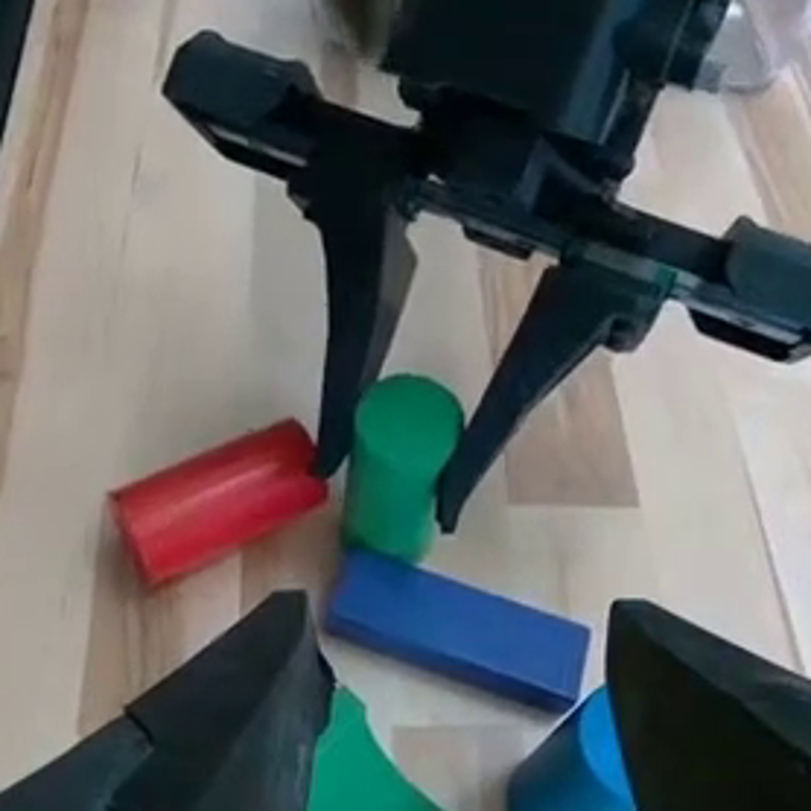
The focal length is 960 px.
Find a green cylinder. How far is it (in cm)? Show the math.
Position in the image: (406, 418)
Edges: (352, 452), (439, 475)
Apparent size = sqrt((439 - 352)^2 + (475 - 452)^2) = 90 px
True size: about 2.4 cm
Distance = focal length * true size / apparent size = 960 * 2.4 / 90 = 25.6 cm
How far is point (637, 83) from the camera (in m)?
0.19
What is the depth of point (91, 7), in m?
0.42
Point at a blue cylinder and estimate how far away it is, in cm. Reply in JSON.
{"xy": [570, 786], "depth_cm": 22.4}
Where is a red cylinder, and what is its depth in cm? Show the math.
Position in the image: (237, 491)
Edges: (202, 453), (240, 545)
Apparent size = sqrt((240 - 202)^2 + (545 - 453)^2) = 100 px
True size: about 2.9 cm
Distance = focal length * true size / apparent size = 960 * 2.9 / 100 = 27.8 cm
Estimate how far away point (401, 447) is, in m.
0.25
